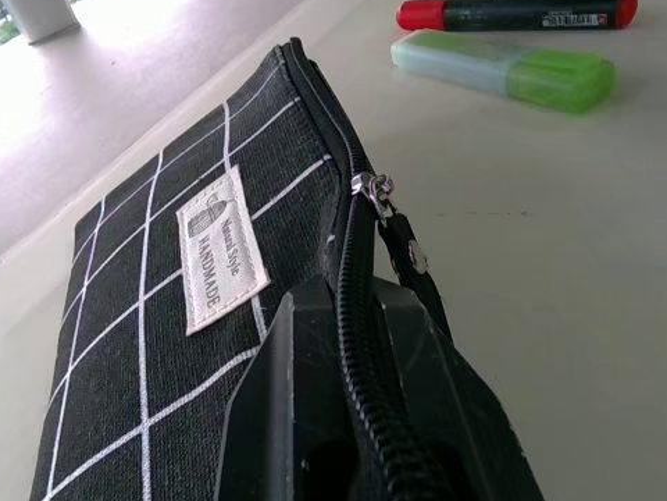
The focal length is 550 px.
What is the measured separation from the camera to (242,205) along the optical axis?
0.499 ft

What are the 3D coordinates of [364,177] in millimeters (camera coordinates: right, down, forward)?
(6, -15, 115)

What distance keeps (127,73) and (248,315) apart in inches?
14.70

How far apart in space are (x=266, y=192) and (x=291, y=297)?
6.8 centimetres

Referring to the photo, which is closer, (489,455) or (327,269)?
(489,455)

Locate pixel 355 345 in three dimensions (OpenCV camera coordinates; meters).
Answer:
(0.003, 0.012, 0.070)

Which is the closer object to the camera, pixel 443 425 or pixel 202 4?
pixel 443 425

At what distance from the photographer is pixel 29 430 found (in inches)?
6.75

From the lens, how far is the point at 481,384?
0.068 meters

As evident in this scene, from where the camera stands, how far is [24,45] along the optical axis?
585 millimetres

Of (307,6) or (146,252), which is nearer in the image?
(146,252)

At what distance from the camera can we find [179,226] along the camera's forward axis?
0.172m

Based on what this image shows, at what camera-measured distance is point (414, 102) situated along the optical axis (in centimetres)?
28.6

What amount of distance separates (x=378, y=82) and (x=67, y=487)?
0.837ft

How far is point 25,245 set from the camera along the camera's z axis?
263 millimetres

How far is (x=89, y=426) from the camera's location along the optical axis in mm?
138

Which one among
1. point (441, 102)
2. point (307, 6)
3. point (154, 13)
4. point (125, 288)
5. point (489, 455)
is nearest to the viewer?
point (489, 455)

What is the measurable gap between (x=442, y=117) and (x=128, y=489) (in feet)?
0.705

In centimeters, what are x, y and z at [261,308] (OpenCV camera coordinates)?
(-1.6, 1.3, 12.0)

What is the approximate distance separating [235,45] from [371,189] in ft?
1.134

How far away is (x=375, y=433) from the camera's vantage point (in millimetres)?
60

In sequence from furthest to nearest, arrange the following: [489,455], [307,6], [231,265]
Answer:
[307,6] > [231,265] > [489,455]

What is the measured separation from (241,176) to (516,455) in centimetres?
12.1
